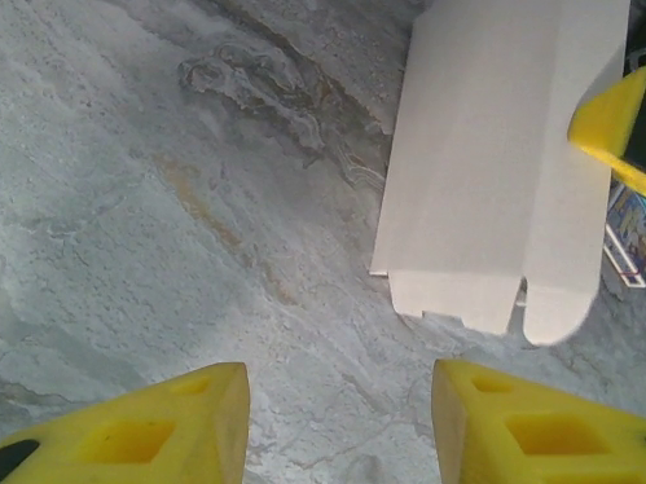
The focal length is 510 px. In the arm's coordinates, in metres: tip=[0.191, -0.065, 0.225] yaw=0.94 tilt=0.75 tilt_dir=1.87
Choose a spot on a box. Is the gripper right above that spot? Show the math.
Box: pixel (493, 145)
Spot straight below the gripper: (148, 306)
Error right in the image ≈ 0.136 m
Error up in the image ≈ 0.080 m
Image right, in the arm's axes = (cos(yaw), sin(yaw)) = (cos(0.94), sin(0.94)) = (0.590, 0.808)
Image up, in the arm's axes = (-sin(yaw), cos(yaw)) = (-0.808, 0.590)
Move = error right * image right + error up * image up = 0.136 * (0.590, 0.808) + 0.080 * (-0.808, 0.590) = (0.016, 0.157) m
New position = tip + move = (0.191, -0.065) + (0.016, 0.157) = (0.207, 0.092) m
Length of the move = sqrt(0.016^2 + 0.157^2) = 0.158 m
Lined up (within 0.02 m)? 0.158 >= 0.02, so no
